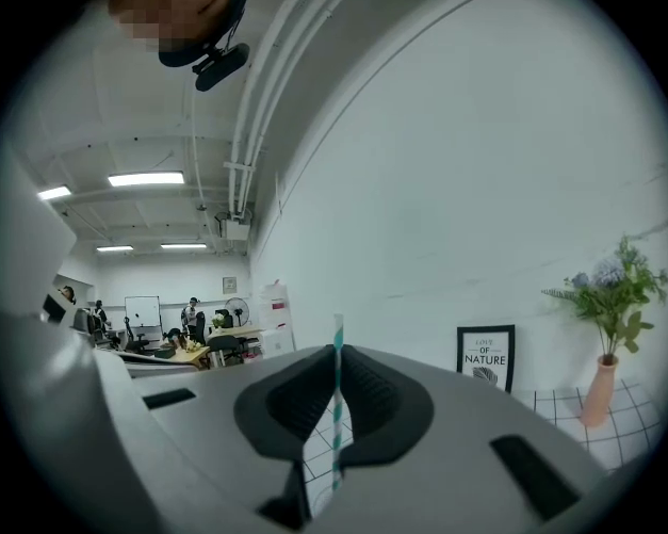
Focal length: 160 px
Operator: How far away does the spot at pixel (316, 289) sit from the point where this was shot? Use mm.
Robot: Estimated at 1105 millimeters.
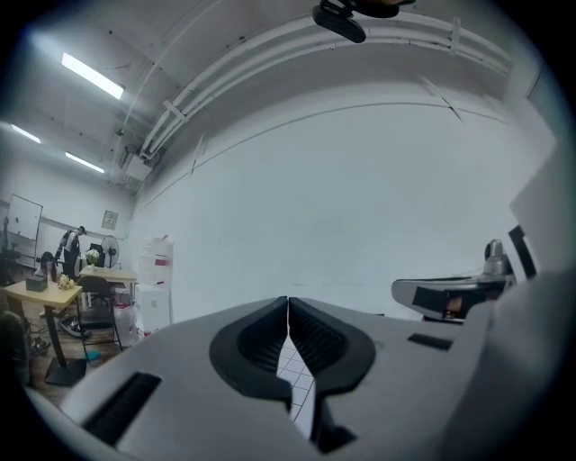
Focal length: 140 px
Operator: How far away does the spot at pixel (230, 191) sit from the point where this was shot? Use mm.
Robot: Estimated at 956 millimeters.
